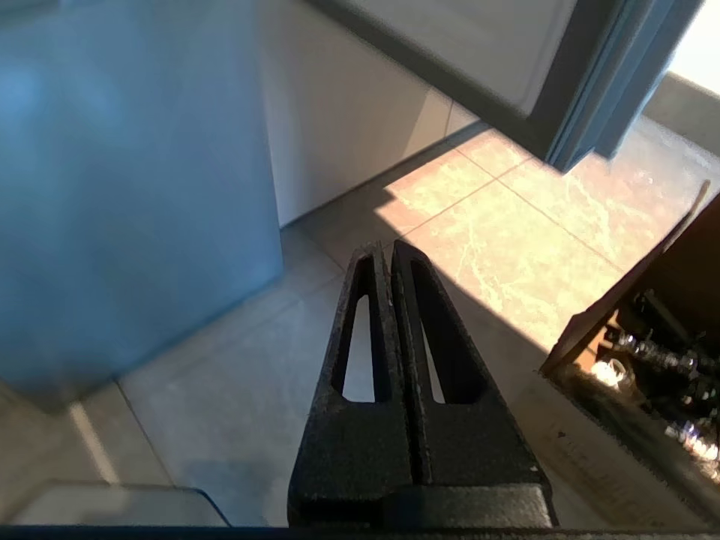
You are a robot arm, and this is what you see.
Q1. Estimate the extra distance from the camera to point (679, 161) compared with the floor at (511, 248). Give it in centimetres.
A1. ~21.9 centimeters

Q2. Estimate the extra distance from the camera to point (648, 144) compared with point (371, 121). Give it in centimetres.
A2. ~41.3 centimeters

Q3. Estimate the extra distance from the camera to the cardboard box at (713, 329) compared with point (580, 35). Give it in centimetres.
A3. ~75.5 centimeters

